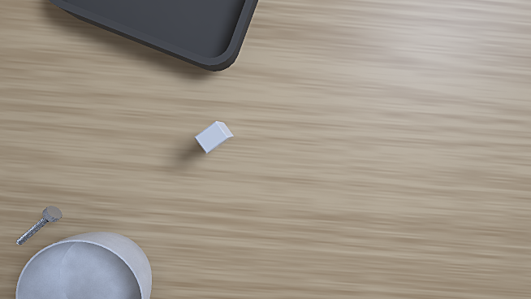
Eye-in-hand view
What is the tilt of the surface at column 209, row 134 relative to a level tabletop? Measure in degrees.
0 degrees
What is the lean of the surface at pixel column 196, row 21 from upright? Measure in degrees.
90 degrees
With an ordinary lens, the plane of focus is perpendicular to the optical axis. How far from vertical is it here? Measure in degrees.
86 degrees
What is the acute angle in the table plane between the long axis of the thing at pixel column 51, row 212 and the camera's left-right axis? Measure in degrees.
39 degrees
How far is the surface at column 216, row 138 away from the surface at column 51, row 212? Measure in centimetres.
16.8 cm
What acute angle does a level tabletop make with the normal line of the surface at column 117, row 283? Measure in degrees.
90 degrees
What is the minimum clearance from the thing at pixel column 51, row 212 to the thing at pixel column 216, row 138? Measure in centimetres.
14.8 cm
